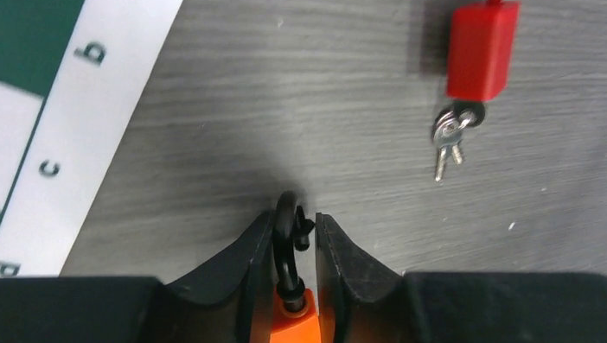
(1) Which one is closer up, the spot at <546, 47> or the spot at <578, 182>? Answer in JSON.
Solution: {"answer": "spot at <546, 47>"}
(2) From where this photo was taken, how far away is the spot at <495, 63> (millimetres)? Answer in JSON.
Solution: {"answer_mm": 129}
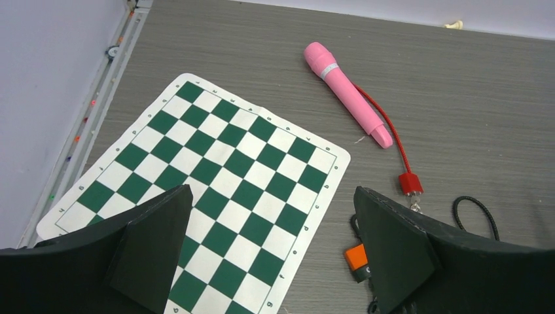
(3) Which one is closer up, the spot at <343, 176> or the spot at <377, 258>? Answer in JSON.
Solution: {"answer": "spot at <377, 258>"}
(4) From where this photo was taken, how far away is the spot at <451, 133> (millimetres)? Answer in JSON.
Solution: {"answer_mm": 508}
